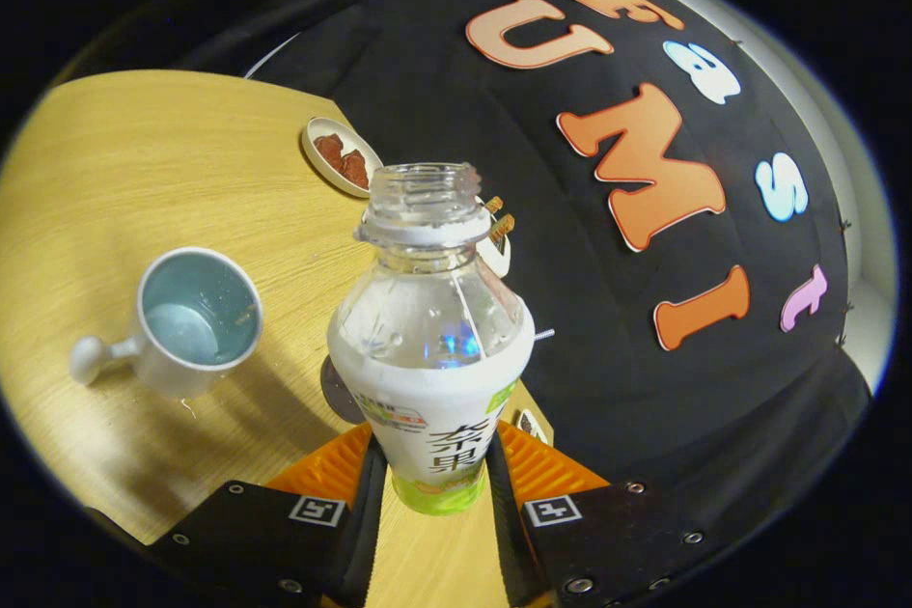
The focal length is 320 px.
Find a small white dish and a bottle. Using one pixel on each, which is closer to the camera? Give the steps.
Small white dish: pixel (320, 127), depth ~ 53.7 cm
Bottle: pixel (432, 325), depth ~ 7.6 cm
Depths: 7.6 < 53.7
Closer: bottle
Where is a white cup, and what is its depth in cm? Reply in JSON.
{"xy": [196, 327], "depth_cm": 20.0}
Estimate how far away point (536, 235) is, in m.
0.632
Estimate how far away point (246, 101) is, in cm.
41.5
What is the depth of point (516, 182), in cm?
60.6
